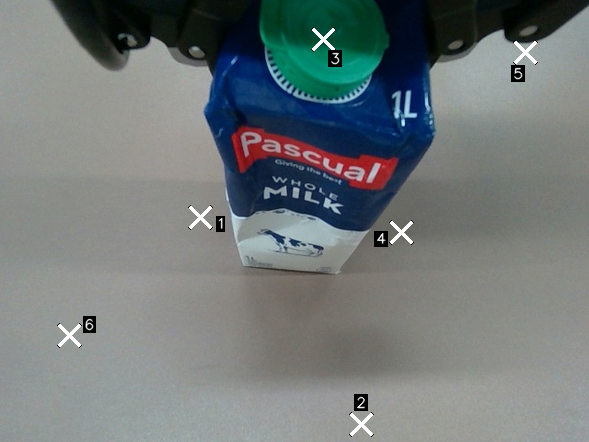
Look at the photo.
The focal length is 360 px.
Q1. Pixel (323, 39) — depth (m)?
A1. 0.105 m

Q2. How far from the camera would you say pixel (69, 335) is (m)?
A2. 0.236 m

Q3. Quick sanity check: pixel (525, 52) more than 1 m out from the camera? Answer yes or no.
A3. No

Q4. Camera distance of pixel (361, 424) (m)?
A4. 0.223 m

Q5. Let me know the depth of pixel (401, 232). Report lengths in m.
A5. 0.290 m

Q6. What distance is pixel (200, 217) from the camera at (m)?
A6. 0.284 m

